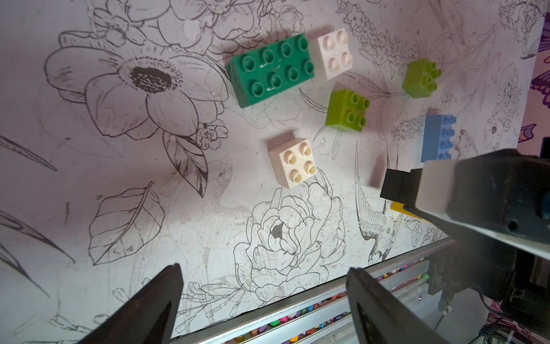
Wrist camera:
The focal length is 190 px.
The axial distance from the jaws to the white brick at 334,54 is 12 centimeters.
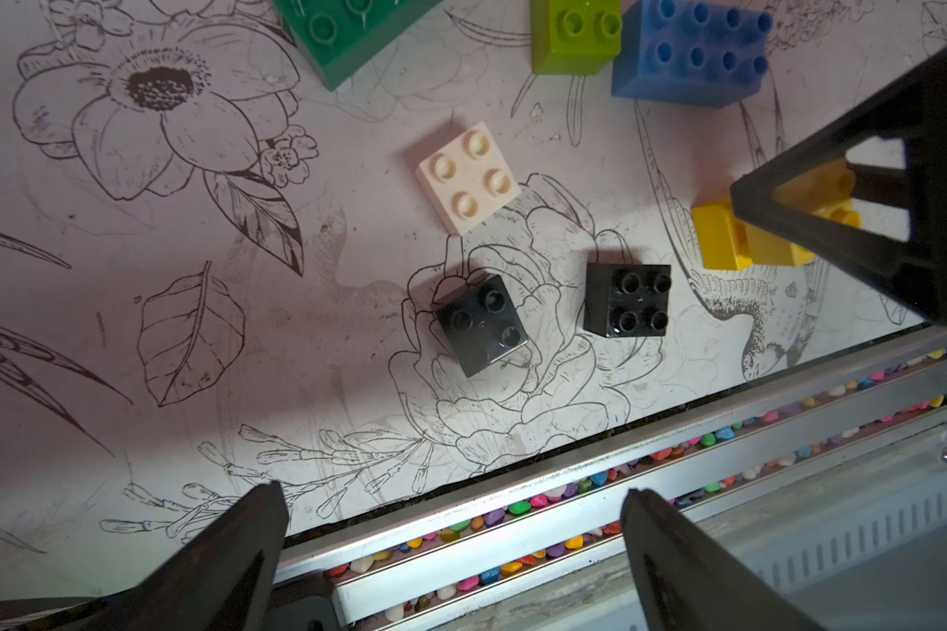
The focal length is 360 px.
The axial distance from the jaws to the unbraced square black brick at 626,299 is 9 centimeters.
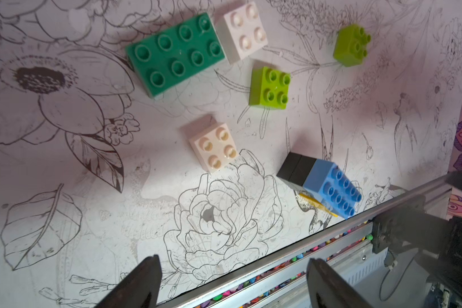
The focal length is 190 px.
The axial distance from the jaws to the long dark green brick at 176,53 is 9 centimeters.
